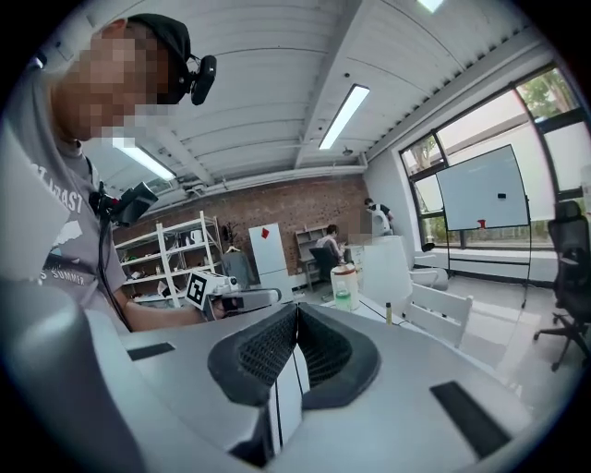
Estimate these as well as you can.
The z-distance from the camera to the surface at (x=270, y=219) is 3.11 metres.
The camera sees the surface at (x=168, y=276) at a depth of 2.06 metres.
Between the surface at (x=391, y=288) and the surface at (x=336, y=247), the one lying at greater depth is the surface at (x=336, y=247).
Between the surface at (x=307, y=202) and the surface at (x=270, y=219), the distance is 0.95 metres.
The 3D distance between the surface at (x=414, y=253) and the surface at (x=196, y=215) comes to 4.92 metres.
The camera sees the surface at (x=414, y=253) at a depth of 2.47 metres.
